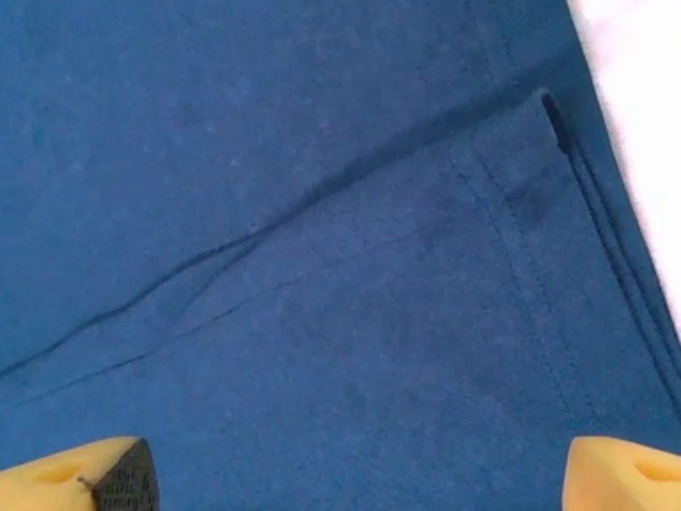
Q1. Looking at this photo, what's the depth of the stitched hem located at (548, 290), in inches? A rough figure will do.
A1. around 8 in

Q2. the camera and the point at (548, 362) more than 20 in apart? True or false?
A2. false

Q3. Find the real distance, not the image one, between the stitched hem located at (548, 290) and the point at (204, 275). [inches] A rough figure will do.
A3. around 4 in

Q4. How far does the camera sit from the point at (538, 495), in inches? A rough figure will do.
A4. around 8 in

Q5. Say the depth of the point at (123, 298). [inches] A rough figure will do.
A5. around 10 in

